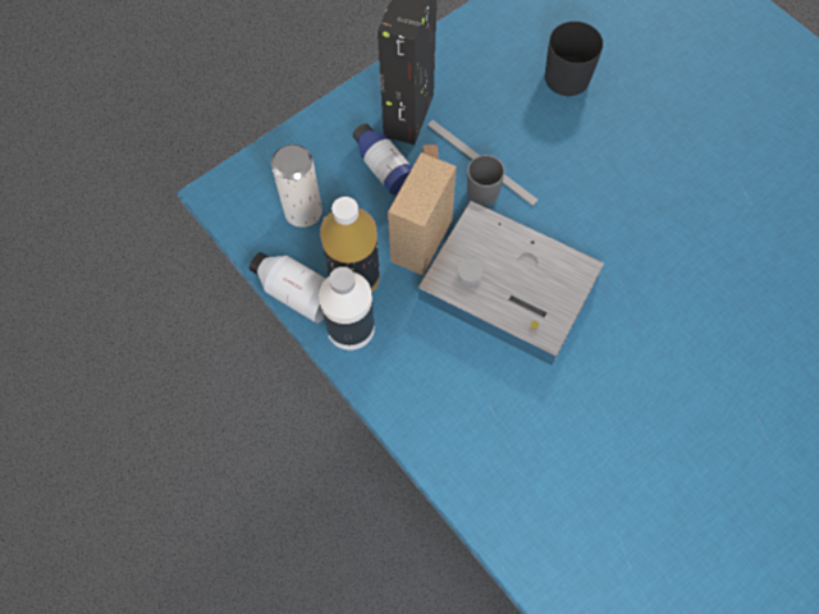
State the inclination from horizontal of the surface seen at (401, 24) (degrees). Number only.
0
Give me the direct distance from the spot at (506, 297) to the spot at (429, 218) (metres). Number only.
0.155
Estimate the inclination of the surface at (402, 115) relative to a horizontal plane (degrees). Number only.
90
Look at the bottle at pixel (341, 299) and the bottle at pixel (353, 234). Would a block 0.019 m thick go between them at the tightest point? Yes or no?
No
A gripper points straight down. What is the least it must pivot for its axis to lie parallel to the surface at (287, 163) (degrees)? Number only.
90
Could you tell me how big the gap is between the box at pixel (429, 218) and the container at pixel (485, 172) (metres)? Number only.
0.038
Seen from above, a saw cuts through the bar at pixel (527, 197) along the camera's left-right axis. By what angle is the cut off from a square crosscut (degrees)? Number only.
46
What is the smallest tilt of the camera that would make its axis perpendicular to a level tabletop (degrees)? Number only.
24
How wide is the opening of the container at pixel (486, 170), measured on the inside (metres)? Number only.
0.048
